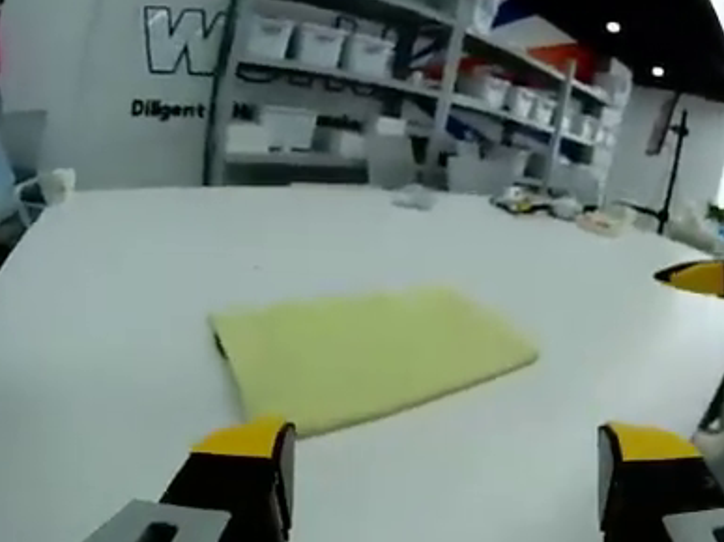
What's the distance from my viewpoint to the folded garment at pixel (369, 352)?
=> 17.6 inches.
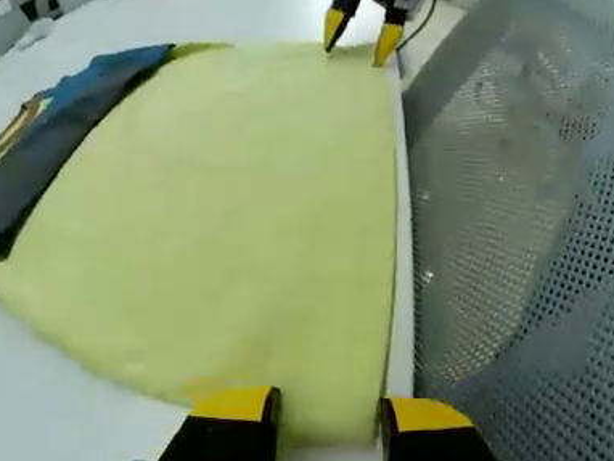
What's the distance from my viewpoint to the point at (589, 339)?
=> 3.1 inches.
